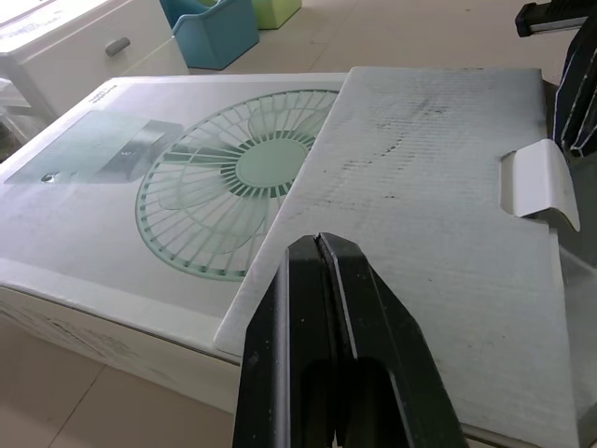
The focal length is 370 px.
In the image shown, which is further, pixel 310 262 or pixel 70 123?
pixel 70 123

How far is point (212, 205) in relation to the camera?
134mm

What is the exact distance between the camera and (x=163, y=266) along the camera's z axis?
11.8cm

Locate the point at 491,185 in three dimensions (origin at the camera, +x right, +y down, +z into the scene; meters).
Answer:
(0.059, -0.011, 0.112)

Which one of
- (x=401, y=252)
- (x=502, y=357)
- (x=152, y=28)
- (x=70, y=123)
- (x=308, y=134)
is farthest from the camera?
(x=152, y=28)

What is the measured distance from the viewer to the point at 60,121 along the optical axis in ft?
0.680

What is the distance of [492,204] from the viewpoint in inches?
4.19

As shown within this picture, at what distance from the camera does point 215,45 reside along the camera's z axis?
0.399 m

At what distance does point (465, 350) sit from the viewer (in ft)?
0.267

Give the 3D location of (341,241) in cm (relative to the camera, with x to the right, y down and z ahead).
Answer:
(1.2, 0.5, 10.0)

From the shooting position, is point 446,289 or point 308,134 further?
point 308,134

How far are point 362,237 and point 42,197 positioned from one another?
0.141 m

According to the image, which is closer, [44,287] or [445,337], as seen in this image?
[445,337]

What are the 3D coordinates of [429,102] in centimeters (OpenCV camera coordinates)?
(5.3, -4.9, 14.9)

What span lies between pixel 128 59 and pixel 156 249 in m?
0.296

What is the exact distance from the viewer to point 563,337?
0.261 ft

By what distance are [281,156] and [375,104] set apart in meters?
0.047

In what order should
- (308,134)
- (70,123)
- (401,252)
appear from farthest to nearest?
(70,123)
(308,134)
(401,252)

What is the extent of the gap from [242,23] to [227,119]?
12.26 inches

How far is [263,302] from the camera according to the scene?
70 millimetres

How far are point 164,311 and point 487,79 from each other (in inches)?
6.03

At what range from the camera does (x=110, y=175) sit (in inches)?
6.30

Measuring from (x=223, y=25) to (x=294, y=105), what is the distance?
29.3 centimetres
